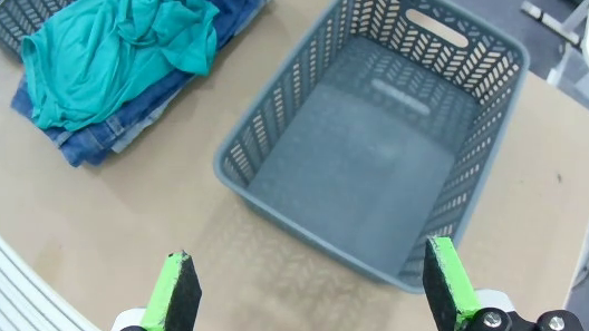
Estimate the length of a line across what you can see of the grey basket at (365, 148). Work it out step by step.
Physical span ≈ 22.2 cm
Edge pixels: (281, 67), (484, 181)
Apparent span = √((484 − 281)² + (181 − 67)²) = 233 px
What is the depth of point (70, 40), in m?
0.41
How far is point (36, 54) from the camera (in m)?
0.41
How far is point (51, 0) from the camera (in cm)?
48.5
